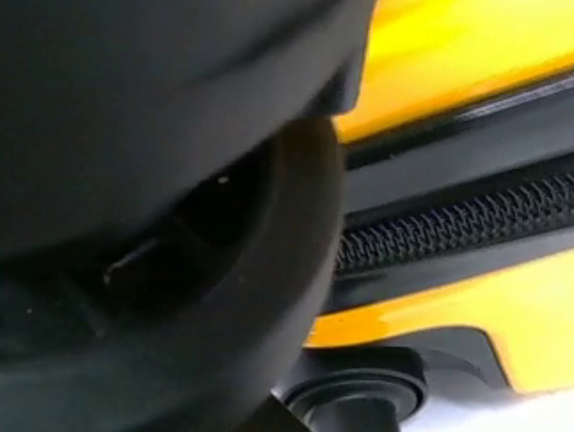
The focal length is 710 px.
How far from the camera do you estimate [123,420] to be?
0.211 feet

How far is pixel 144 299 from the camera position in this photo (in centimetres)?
7.0

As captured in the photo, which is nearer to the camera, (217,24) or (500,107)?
(217,24)

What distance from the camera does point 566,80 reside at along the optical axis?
149mm

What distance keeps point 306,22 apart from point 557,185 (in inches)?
4.82

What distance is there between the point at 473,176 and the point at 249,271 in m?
0.097

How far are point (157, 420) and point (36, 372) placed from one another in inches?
0.48

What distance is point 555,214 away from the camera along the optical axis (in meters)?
0.158

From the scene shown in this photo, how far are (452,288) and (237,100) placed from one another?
12.0 cm

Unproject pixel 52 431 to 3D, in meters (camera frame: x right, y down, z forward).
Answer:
(-0.022, 0.020, 0.062)

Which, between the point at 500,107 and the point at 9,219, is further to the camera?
the point at 500,107

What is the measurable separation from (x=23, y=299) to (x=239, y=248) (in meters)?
0.022

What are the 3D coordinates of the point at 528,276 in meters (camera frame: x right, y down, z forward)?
(0.055, 0.014, 0.163)

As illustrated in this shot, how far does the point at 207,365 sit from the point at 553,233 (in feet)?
0.362

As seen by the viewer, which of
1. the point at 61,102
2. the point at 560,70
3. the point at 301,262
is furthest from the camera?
the point at 560,70

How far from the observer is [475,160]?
0.156m

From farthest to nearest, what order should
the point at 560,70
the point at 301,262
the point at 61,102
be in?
the point at 560,70
the point at 301,262
the point at 61,102

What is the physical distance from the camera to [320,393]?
18.2cm

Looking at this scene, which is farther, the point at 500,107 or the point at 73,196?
the point at 500,107

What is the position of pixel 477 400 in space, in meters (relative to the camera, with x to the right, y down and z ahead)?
(0.057, 0.055, 0.212)

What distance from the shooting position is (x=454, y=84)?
14.6cm

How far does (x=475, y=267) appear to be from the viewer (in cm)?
16.0

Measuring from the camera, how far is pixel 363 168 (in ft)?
0.509
